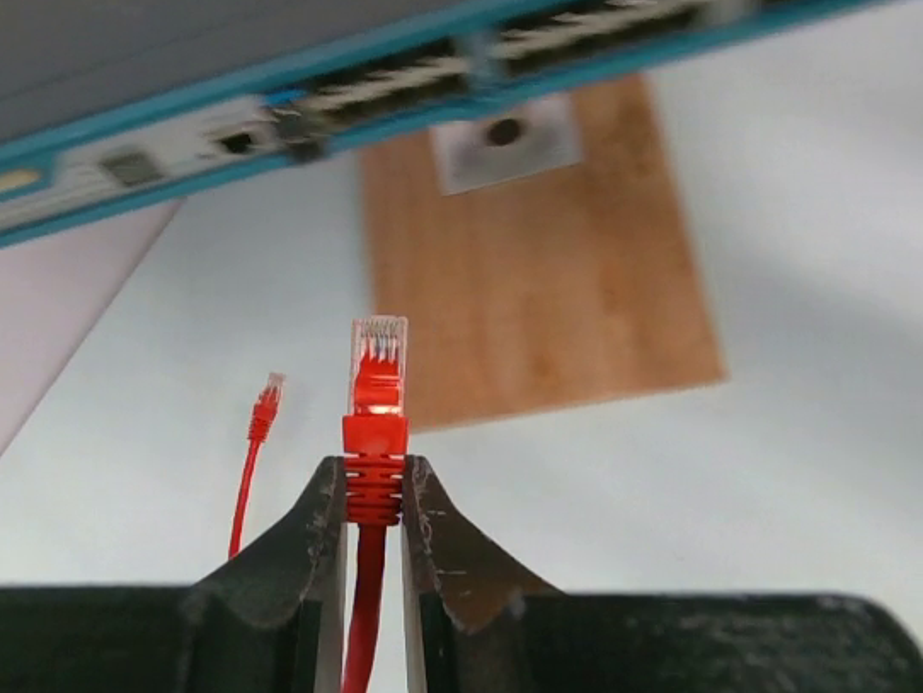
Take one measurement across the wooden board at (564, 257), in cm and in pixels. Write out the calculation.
True size ≈ 21.1 cm
Edges: (377, 308), (681, 226)
Apparent size = sqrt((681 - 377)^2 + (308 - 226)^2) = 315 px
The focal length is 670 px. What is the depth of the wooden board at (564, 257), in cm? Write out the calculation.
Distance = focal length * true size / apparent size = 670 * 21.1 / 315 = 44.9 cm
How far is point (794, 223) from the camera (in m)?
0.426
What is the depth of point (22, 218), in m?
0.228
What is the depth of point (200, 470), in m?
0.494
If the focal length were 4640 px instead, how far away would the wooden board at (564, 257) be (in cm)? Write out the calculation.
Distance = focal length * true size / apparent size = 4640 * 21.1 / 315 = 310.8 cm
